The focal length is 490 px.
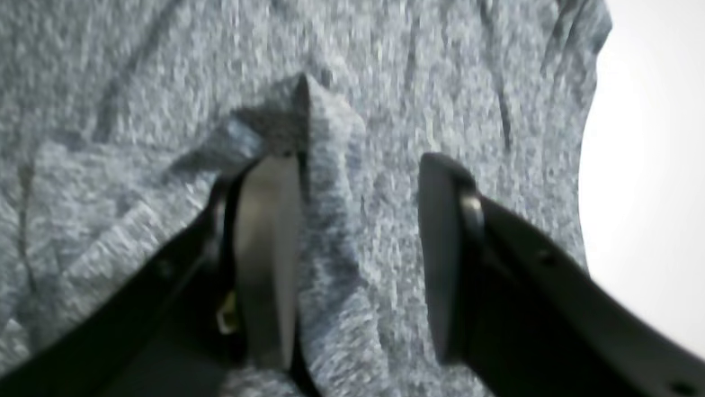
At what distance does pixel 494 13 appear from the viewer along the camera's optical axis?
0.216 m

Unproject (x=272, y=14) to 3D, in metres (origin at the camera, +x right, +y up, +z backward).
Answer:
(-0.033, 0.075, -0.202)

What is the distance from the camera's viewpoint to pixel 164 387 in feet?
0.230

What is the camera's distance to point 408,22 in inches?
8.28

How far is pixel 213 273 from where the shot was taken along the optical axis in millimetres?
84

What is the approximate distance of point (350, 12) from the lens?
0.209 meters

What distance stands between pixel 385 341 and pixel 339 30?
0.414ft

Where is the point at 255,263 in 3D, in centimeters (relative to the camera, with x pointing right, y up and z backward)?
(-1.7, -1.1, -8.5)

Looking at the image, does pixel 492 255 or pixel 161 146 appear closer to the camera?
pixel 492 255

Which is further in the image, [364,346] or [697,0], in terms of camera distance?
[697,0]

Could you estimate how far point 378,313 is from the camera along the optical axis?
0.596 feet

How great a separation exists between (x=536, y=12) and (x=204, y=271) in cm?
19.9

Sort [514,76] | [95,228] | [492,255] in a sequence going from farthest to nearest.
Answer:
[514,76] → [95,228] → [492,255]

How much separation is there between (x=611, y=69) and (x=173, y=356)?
0.730 feet

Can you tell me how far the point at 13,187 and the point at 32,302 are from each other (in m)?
0.043

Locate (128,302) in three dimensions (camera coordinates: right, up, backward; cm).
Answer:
(-3.3, -1.5, -7.2)

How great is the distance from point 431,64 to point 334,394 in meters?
0.136

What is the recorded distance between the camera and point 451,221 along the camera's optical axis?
0.091 metres

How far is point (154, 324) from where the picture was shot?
2.64 inches

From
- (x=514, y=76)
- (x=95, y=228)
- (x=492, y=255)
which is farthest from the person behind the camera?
(x=514, y=76)

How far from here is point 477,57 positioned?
21.4 cm

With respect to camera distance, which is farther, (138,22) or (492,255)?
(138,22)
